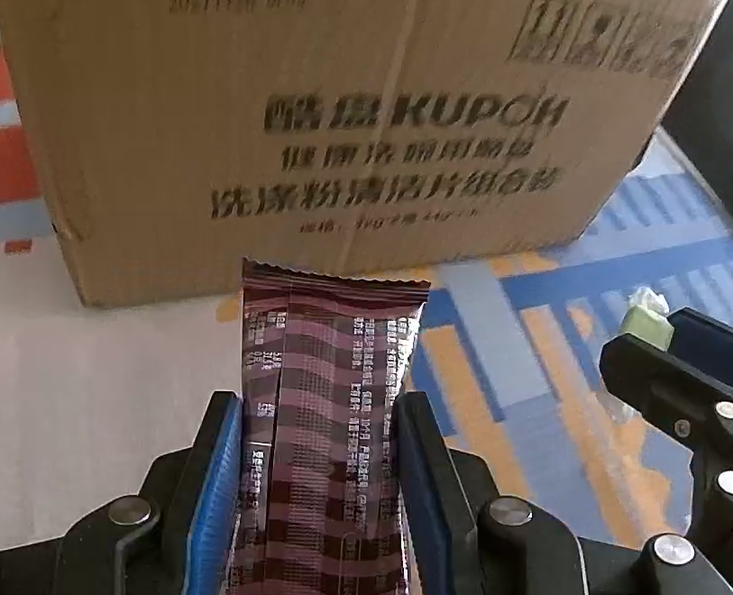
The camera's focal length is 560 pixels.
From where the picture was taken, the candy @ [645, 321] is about one hundred sixty-three millimetres away.
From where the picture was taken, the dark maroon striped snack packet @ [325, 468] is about one hundred eight millimetres away.
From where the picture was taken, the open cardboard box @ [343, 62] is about one hundred thirty-four millimetres away.
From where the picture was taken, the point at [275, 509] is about one hundred four millimetres away.
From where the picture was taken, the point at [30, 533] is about one hundred forty-five millimetres away.
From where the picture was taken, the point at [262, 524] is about one hundred two millimetres away.
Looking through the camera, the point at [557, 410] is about two hundred eleven millimetres away.
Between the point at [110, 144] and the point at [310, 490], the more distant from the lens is the point at [110, 144].
